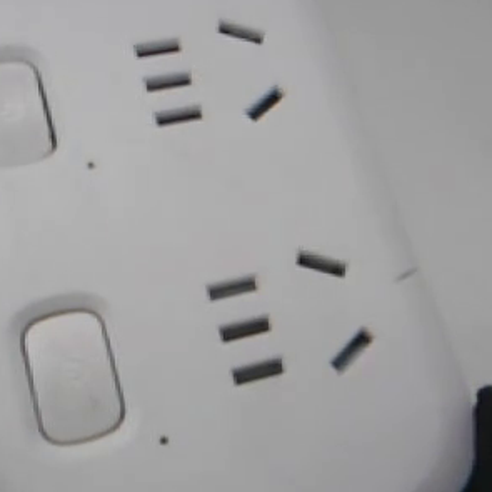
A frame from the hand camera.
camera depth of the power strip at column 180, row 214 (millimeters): 108
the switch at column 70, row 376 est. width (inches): 0.4
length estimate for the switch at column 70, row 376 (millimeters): 16
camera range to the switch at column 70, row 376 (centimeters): 9.9
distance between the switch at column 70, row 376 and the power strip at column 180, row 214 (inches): 1.0
